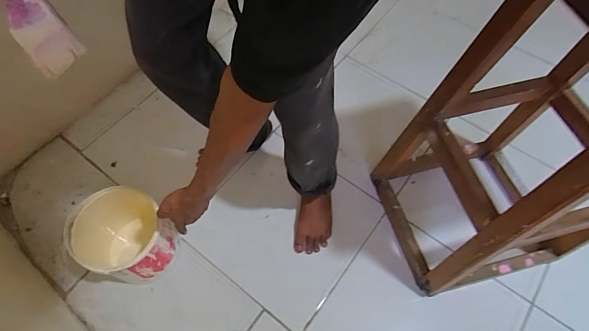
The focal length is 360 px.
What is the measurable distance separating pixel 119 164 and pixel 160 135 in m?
0.134

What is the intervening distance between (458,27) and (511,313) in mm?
821

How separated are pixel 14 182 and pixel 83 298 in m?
0.369

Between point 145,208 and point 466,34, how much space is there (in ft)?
3.411

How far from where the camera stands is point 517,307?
2.701ft

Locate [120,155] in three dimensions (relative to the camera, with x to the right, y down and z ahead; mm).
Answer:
(-479, -28, 991)

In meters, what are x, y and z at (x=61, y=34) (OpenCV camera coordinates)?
(-0.312, -0.175, 0.482)

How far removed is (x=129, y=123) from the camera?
1.032 metres

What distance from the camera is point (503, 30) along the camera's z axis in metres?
0.490

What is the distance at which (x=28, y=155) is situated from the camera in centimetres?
96.5

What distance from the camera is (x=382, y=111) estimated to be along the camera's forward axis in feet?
3.741

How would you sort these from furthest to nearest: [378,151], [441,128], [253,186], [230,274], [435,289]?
[378,151] → [253,186] → [230,274] → [435,289] → [441,128]

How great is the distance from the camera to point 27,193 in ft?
3.056

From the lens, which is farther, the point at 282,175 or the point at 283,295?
the point at 282,175

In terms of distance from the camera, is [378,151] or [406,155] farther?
[378,151]

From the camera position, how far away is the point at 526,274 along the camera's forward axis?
0.895 metres

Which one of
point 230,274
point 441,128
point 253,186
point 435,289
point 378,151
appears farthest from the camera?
point 378,151

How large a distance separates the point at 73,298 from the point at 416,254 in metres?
0.804

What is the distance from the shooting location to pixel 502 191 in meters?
0.904

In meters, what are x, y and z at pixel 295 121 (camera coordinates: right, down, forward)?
(0.001, -0.069, 0.570)

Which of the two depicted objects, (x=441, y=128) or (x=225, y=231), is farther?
(x=225, y=231)

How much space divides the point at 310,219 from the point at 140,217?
0.424 meters

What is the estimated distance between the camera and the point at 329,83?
0.560m
